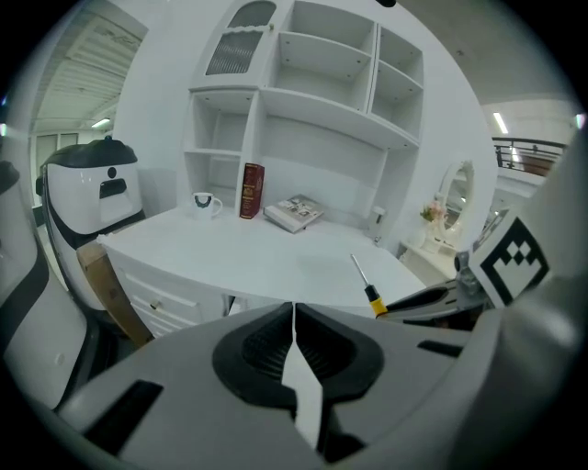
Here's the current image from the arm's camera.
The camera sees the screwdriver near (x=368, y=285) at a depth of 17.4 cm.
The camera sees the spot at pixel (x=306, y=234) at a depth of 55.6 cm.
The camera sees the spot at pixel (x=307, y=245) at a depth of 46.8 cm.
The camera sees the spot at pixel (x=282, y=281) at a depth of 28.3 cm.
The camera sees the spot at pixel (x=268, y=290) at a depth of 25.1 cm.
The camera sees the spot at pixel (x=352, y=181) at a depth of 73.0 cm.
